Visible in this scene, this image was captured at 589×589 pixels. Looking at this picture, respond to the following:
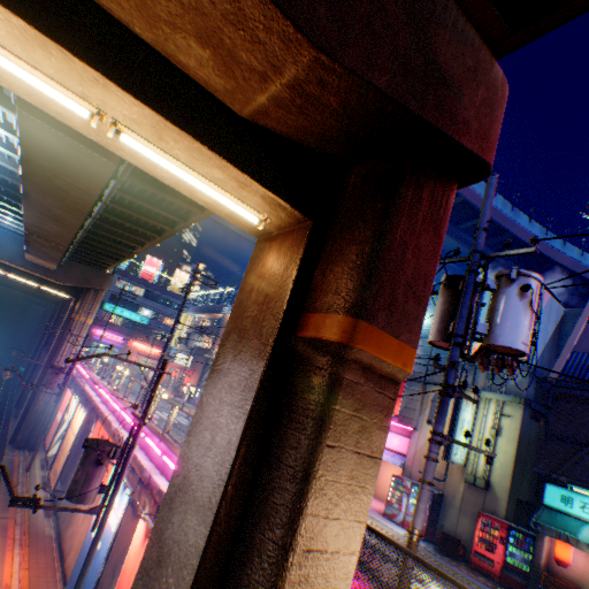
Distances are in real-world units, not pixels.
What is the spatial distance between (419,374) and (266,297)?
55.8ft

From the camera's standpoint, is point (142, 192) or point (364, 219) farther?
point (142, 192)

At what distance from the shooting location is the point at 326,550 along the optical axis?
417 centimetres

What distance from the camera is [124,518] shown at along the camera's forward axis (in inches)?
488

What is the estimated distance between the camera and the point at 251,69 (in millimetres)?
3940

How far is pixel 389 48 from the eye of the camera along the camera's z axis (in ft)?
13.5

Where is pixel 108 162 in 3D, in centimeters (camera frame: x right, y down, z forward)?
(-444, -310, 876)

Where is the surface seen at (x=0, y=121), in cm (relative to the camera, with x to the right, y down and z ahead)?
(-937, -547, 1165)

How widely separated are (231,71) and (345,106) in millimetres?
1300

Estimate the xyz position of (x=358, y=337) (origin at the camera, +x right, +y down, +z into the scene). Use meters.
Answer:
(0.76, 0.54, 4.46)

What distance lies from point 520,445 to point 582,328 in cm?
554

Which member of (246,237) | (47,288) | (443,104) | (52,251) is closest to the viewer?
(443,104)

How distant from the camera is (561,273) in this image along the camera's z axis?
1549 inches

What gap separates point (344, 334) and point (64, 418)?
90.2 feet

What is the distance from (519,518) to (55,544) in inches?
846

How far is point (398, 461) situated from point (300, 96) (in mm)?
19488

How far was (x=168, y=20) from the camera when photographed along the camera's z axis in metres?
3.68

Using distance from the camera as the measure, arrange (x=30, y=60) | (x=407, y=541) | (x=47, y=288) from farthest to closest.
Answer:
(x=47, y=288)
(x=407, y=541)
(x=30, y=60)

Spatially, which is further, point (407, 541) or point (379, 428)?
point (407, 541)

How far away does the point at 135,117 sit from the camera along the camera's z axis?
4.24 m

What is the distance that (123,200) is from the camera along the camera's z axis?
50.4 ft

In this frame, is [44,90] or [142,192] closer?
[44,90]

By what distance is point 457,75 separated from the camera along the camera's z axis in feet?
16.1
